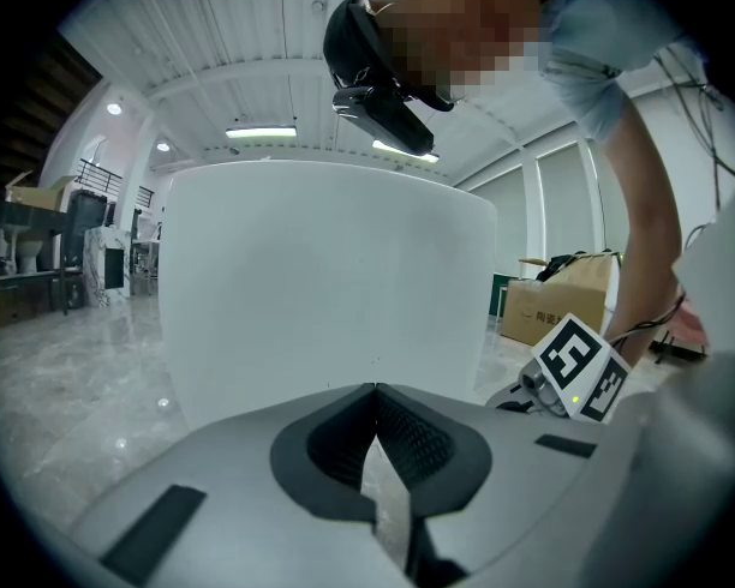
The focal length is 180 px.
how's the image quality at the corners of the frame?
Dark vignetting, with fisheye distortion
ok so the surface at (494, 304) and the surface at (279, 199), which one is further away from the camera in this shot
surface at (494, 304)
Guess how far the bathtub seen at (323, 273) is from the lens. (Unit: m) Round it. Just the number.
0.28
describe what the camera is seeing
A fisheye view over a grey gripper with black textured fingers facing a large smooth white object in a bright hall, with a person wearing a head-mounted device leaning in from the upper right.
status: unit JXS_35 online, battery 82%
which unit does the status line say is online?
JXS_35
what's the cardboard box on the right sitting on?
The cardboard box is sitting on the shiny tiled floor.
